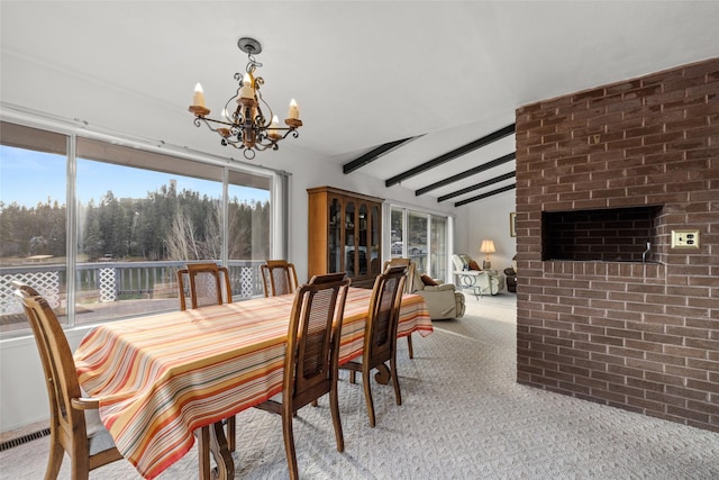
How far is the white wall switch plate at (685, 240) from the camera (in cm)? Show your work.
Edges: (670, 239), (699, 239)
Actual span ≈ 18.7 cm
Span in the image = 699 − 670 = 29 px
Focal length ≈ 340 px
Distance = focal length × actual span ÷ span in the image = 340 × 18.7 ÷ 29 = 219.2 cm
